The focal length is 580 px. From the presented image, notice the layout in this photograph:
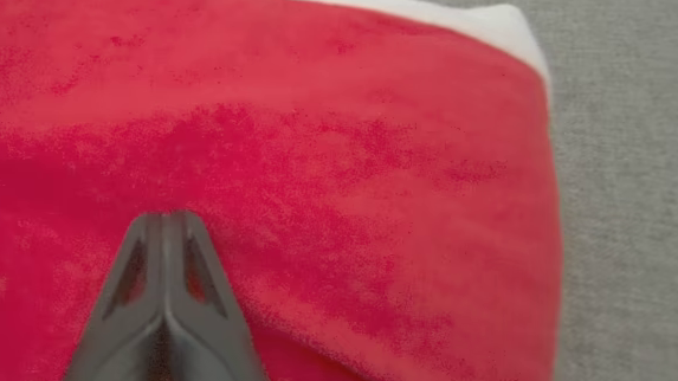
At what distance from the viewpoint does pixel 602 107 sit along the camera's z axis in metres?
0.164

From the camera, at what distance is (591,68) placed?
17.5 cm

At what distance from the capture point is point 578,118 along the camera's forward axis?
0.529 feet

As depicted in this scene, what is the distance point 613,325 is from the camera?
123 millimetres

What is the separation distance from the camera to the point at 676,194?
0.143 m

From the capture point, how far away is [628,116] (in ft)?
0.528

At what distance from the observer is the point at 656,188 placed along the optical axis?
0.475 ft
